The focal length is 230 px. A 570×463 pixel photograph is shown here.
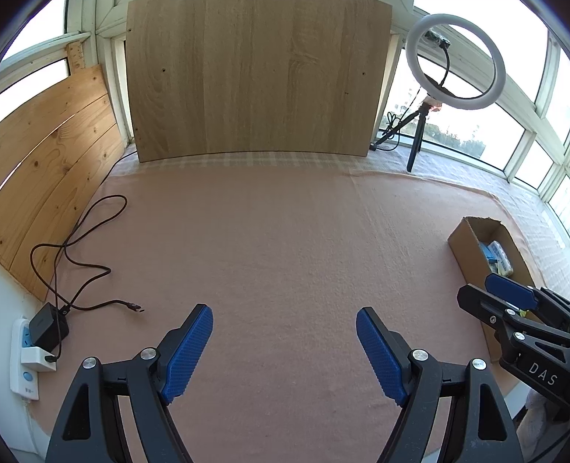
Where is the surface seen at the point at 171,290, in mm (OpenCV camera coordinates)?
(-144, 72, 253)

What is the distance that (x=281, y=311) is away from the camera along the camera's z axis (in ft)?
0.827

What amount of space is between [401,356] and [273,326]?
191 mm

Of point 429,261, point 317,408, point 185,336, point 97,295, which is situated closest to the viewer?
point 185,336

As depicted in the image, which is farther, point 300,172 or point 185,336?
point 300,172

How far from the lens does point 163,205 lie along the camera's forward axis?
35.0cm

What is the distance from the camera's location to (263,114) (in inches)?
16.84

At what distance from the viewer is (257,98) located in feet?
1.318

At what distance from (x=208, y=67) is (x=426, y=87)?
1.611 feet

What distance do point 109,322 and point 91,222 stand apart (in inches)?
8.49

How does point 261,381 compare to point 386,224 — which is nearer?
point 261,381

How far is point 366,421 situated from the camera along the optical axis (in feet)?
0.549

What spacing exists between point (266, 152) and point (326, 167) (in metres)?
0.137

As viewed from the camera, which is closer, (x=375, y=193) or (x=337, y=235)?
(x=337, y=235)

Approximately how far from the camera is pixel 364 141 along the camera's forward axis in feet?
1.618

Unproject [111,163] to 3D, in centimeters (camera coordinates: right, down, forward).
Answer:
(-42.6, -17.7, 42.0)

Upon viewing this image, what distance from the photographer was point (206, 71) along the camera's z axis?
34.5cm

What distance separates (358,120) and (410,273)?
35.3 cm

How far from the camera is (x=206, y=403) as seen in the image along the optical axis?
171 millimetres

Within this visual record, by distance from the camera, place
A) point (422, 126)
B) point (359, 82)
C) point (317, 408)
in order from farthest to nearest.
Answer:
point (422, 126)
point (359, 82)
point (317, 408)

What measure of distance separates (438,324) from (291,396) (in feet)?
0.736

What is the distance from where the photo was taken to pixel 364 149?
19.94 inches

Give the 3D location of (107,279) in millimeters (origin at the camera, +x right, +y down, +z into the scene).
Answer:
(-256, 64, 247)
